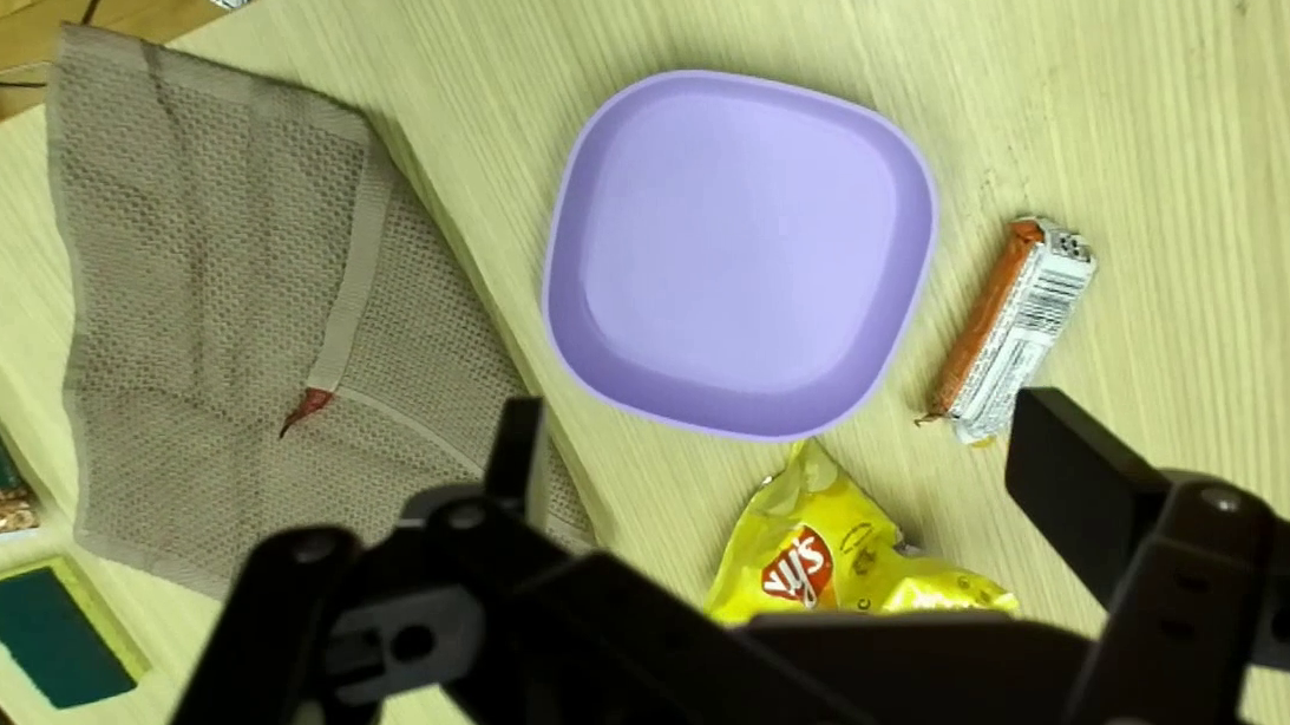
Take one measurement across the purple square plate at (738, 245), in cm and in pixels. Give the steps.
Actual span: about 18.6 cm
Edges: (554, 214), (918, 298)
Apparent span = sqrt((918 - 554)^2 + (298 - 214)^2) = 374 px
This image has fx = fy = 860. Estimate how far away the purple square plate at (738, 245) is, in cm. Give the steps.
Distance from the camera = focal length * actual span / apparent span = 860 * 18.6 / 374 = 42.8 cm
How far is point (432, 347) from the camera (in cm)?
48.0
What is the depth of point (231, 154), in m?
0.458
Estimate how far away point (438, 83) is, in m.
0.437
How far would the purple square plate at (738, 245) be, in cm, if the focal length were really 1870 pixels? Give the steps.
Distance from the camera = focal length * actual span / apparent span = 1870 * 18.6 / 374 = 93.0 cm
